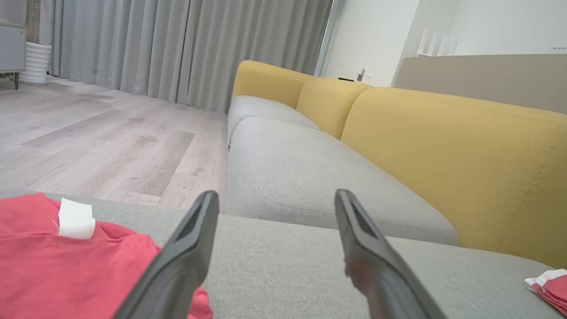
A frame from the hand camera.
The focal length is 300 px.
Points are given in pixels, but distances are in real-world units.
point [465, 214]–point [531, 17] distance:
1.18 m
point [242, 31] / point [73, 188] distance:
2.77 m
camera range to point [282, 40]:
3.48 m
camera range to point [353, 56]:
2.58 m
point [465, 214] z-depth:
0.80 m
